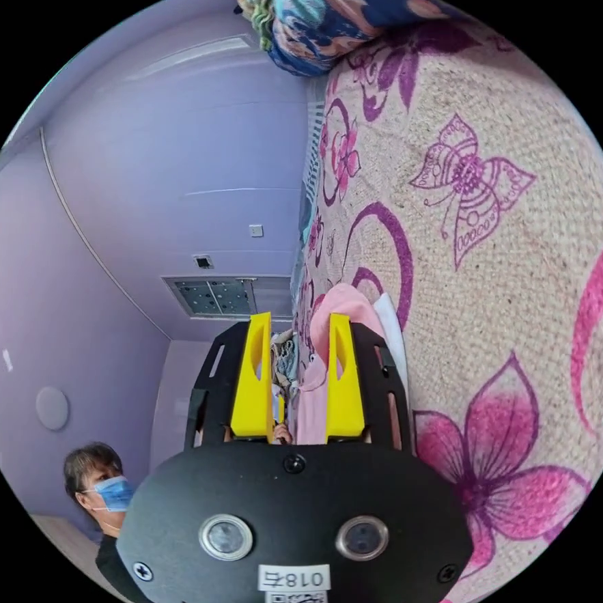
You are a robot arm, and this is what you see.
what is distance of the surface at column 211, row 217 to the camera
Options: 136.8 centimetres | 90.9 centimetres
136.8 centimetres
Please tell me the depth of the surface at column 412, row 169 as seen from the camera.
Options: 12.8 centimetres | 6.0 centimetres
12.8 centimetres
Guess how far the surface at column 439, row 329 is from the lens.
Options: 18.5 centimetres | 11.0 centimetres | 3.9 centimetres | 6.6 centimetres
11.0 centimetres
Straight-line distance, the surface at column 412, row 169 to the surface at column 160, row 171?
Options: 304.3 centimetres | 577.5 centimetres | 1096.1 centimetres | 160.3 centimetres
160.3 centimetres
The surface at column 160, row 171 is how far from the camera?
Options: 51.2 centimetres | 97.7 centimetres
97.7 centimetres
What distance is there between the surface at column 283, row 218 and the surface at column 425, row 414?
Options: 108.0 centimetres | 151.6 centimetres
151.6 centimetres
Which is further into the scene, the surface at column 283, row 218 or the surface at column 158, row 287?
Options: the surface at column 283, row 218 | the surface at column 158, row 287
the surface at column 158, row 287
